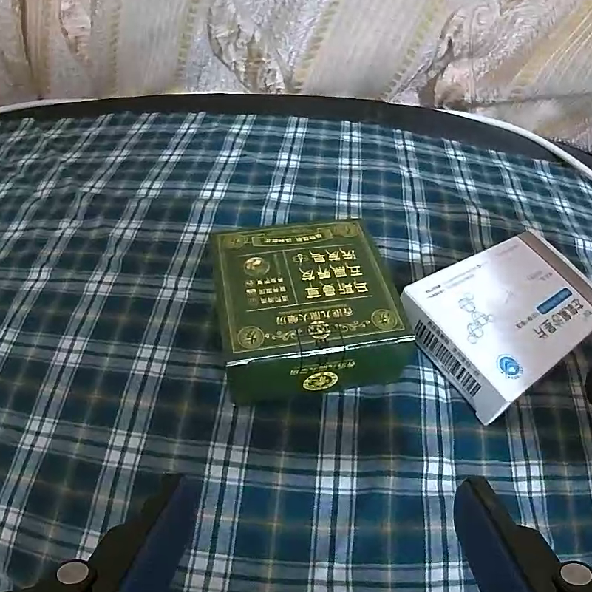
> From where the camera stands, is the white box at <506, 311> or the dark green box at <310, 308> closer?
The dark green box is nearer the lens.
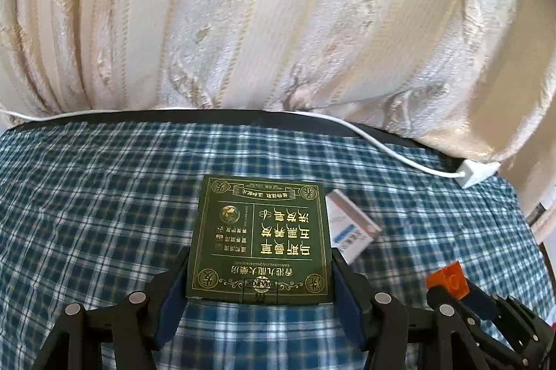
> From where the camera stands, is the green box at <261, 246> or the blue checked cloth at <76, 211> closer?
The green box is nearer the lens.
